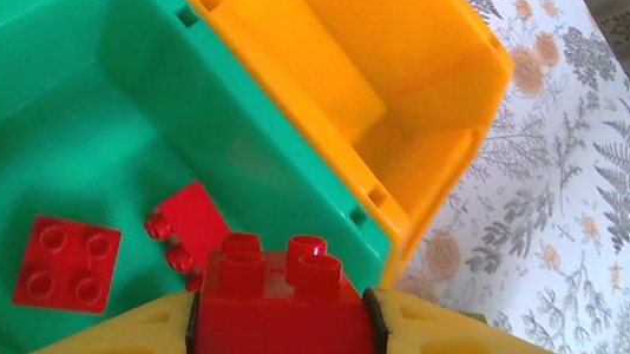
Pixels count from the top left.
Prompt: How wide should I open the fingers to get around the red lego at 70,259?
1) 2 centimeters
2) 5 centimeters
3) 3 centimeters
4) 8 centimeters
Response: 3

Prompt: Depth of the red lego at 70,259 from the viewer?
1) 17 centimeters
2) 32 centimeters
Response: 1

